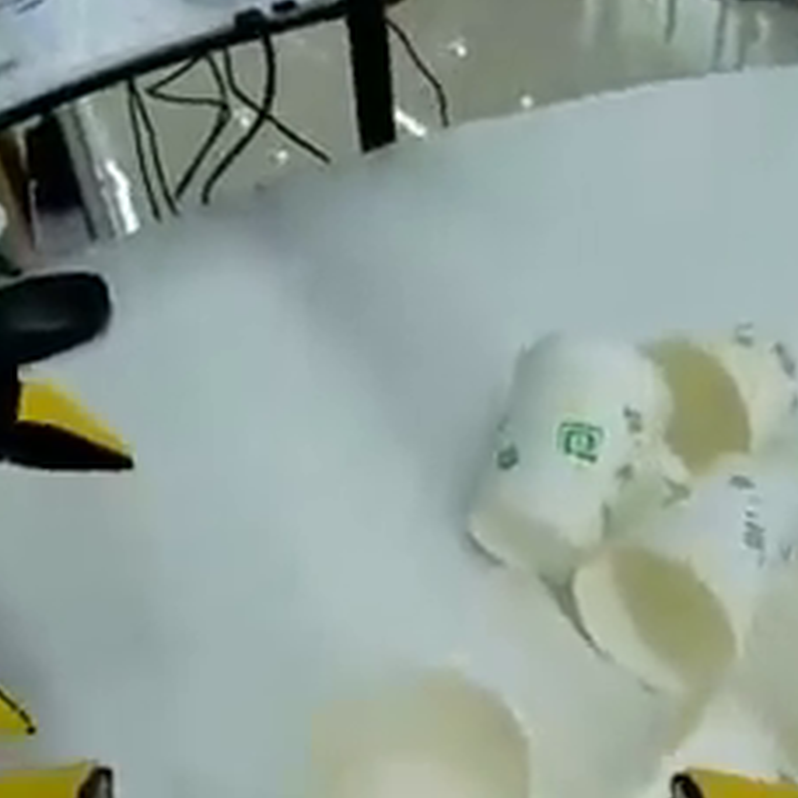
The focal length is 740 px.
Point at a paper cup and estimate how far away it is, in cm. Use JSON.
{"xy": [586, 400], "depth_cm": 28.3}
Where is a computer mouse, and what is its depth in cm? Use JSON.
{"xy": [43, 313], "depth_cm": 41.6}
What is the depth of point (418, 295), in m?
0.43
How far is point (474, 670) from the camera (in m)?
0.28
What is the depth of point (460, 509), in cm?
33.0
